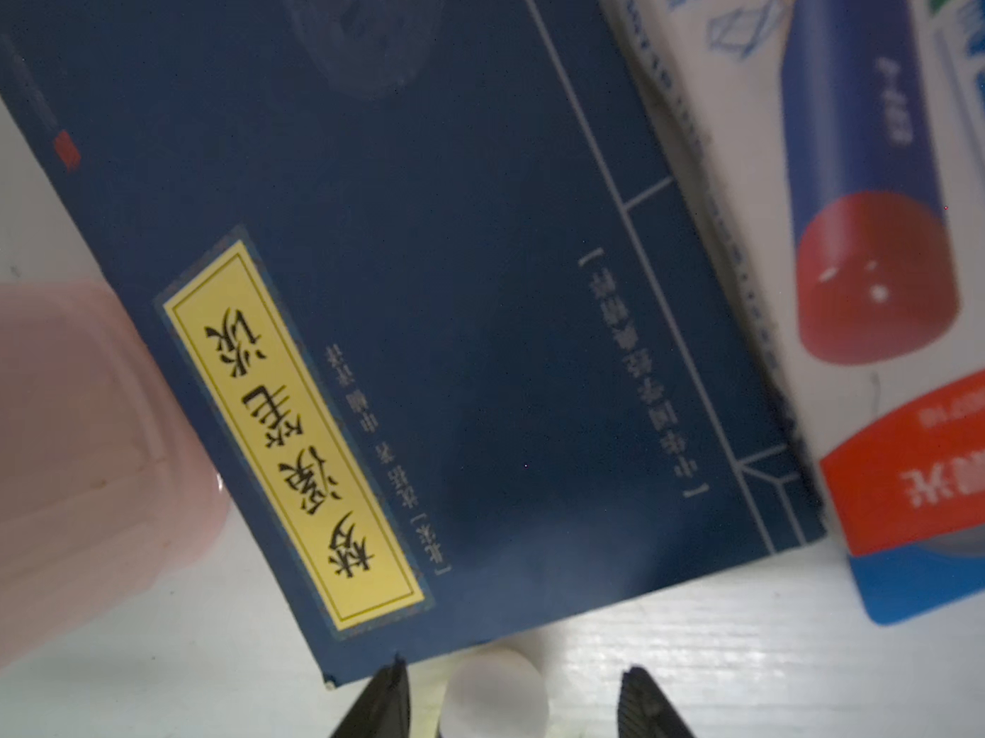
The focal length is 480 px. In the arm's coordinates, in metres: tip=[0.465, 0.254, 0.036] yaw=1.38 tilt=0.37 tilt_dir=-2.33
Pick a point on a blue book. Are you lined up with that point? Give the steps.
Blue book: at (373, 199)
Going straight down, the gripper lands at: (529, 628)
Gap right in the picture ≈ -0.036 m
Gap up in the picture ≈ 0.090 m
Picture right, in the arm's axes = (cos(yaw), sin(yaw)) = (cos(1.38), sin(1.38)) = (0.190, 0.982)
Picture up, in the arm's axes = (-sin(yaw), cos(yaw)) = (-0.982, 0.190)
Move = gap right × picture right + gap up × picture up = -0.036 × (0.190, 0.982) + 0.090 × (-0.982, 0.190) = (-0.095, -0.018) m
Goal = tip + move = (0.465, 0.254) + (-0.095, -0.018) = (0.370, 0.236) m
Distance to move = √((-0.095)² + (-0.018)²) = 0.097 m
Lined up (within 0.02 m)? 0.097 ≥ 0.02, so no
